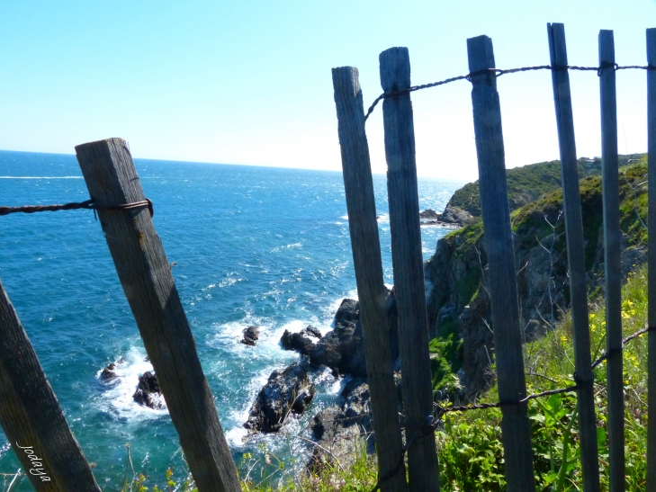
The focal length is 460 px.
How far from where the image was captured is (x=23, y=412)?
1.56 m

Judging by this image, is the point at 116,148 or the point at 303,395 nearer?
the point at 116,148

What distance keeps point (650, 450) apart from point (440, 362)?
1548cm

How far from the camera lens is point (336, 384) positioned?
23359 mm

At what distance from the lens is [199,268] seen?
41.5 meters

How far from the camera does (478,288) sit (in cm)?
1891

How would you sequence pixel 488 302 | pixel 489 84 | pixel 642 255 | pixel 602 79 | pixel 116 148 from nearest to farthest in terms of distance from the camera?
pixel 116 148 → pixel 489 84 → pixel 602 79 → pixel 642 255 → pixel 488 302

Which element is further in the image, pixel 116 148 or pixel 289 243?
pixel 289 243

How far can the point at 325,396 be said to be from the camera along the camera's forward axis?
864 inches

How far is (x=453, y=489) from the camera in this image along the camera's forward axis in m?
3.23

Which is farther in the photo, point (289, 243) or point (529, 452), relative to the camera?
point (289, 243)

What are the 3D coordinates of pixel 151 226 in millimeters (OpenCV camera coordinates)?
(-690, -77, 1815)

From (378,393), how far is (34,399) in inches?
55.8

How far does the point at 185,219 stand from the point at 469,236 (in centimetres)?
5595

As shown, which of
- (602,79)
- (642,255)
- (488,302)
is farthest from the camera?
(488,302)

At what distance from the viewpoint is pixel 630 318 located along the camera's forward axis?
214 inches

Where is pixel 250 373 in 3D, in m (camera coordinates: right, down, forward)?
(-3.88, 6.41, 23.28)

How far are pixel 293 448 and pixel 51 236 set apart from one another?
45.5 metres

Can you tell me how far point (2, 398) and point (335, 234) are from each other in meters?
63.1

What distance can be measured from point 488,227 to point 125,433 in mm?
18785

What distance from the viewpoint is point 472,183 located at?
6677cm

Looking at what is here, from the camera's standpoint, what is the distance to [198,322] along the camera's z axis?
28867 millimetres

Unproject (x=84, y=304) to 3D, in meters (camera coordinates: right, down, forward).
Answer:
(-16.23, 3.90, 30.89)
